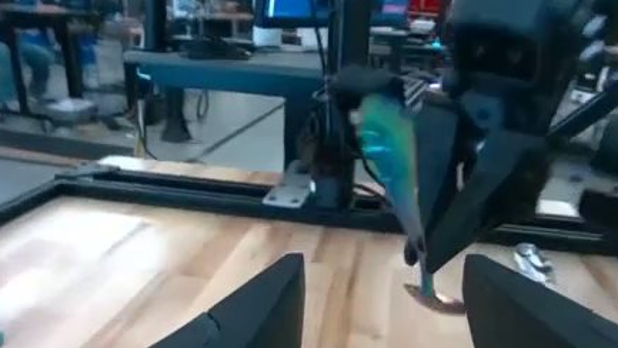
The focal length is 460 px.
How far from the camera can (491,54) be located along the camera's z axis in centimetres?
21.9

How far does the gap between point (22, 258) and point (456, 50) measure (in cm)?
47.1

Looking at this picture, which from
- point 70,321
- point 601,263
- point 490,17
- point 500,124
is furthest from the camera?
point 601,263

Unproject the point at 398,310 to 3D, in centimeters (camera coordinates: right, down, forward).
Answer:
(8.4, 12.7, 42.1)

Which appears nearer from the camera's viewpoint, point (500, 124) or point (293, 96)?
point (500, 124)

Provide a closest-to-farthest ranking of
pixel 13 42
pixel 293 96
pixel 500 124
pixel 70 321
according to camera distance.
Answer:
pixel 500 124 → pixel 70 321 → pixel 293 96 → pixel 13 42

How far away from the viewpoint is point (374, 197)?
2.034 ft

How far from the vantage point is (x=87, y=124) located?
14.116 feet

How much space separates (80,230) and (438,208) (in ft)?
1.543

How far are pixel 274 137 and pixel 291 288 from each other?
12.847 ft

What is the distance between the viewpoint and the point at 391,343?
0.376m

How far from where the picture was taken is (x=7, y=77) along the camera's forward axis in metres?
4.259

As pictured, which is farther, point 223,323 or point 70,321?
point 70,321

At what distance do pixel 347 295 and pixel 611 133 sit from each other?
11.36 inches

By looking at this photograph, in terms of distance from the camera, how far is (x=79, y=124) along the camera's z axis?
4.269 m

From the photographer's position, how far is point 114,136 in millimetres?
4031

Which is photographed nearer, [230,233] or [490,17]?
[490,17]

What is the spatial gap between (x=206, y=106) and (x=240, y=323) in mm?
4933

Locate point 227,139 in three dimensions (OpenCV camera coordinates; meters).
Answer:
(-0.662, -0.284, 3.893)

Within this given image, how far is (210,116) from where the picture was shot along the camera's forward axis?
4608mm

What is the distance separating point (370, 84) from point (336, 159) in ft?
1.017

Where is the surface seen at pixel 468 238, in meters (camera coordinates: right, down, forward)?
(0.077, 0.031, 0.217)

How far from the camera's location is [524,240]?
0.551 metres
